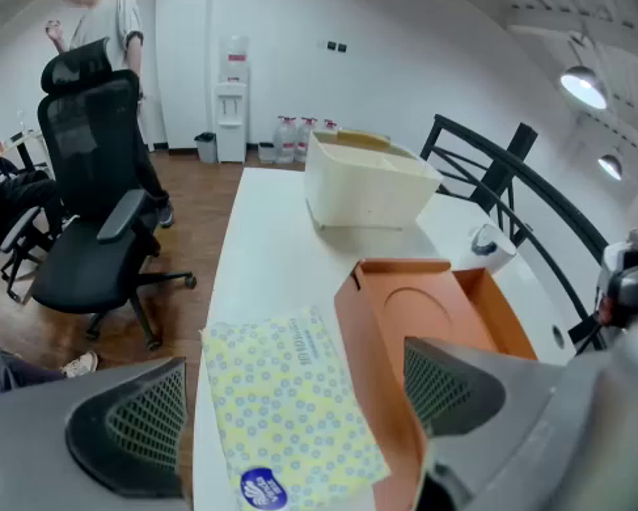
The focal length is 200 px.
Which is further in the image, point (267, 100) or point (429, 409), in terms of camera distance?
point (267, 100)

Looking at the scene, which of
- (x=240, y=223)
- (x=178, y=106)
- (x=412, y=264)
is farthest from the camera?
(x=178, y=106)

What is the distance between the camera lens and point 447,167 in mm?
2339

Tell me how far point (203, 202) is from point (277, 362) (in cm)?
154.6

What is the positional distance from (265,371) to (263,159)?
2.166 meters

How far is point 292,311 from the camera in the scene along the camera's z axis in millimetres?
222

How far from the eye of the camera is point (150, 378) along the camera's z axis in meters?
0.059

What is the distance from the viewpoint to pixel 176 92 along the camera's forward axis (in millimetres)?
1282

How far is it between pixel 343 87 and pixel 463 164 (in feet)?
6.193

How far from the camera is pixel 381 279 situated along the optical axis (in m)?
0.192

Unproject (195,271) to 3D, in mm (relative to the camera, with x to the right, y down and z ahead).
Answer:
(-691, 96, 985)

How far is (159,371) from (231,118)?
2109 millimetres

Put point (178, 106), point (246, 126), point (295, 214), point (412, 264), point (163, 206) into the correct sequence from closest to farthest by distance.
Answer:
point (412, 264) < point (295, 214) < point (163, 206) < point (178, 106) < point (246, 126)

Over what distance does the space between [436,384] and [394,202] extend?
0.273 m

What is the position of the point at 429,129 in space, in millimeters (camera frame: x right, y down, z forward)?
(1428, -1575, 2128)

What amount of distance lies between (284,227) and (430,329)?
0.243m

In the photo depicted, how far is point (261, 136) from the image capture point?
77.94 inches

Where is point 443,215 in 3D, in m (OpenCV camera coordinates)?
(0.328, -0.103, 0.481)

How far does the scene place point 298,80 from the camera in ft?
5.334

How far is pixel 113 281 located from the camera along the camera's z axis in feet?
1.322

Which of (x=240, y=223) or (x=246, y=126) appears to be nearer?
(x=240, y=223)

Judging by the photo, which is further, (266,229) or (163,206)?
(163,206)

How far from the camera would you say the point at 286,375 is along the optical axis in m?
0.168
